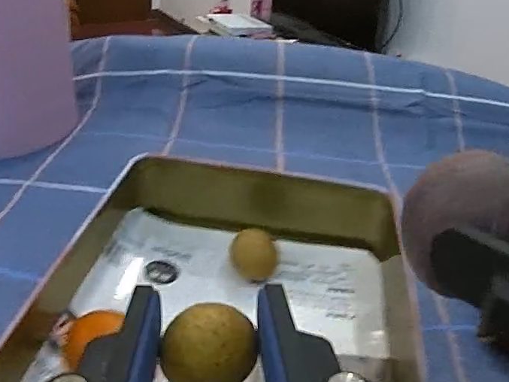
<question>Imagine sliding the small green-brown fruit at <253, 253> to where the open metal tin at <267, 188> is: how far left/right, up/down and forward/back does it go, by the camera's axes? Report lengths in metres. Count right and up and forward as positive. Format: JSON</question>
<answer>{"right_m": 0.010, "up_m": 0.033, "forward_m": 0.025}</answer>
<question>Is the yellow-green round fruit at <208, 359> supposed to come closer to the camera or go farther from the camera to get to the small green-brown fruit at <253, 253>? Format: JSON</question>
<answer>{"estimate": "farther"}</answer>
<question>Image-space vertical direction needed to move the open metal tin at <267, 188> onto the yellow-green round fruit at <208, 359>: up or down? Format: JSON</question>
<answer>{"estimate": "down"}</answer>
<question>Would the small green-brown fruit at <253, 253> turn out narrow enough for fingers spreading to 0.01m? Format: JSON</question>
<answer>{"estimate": false}</answer>
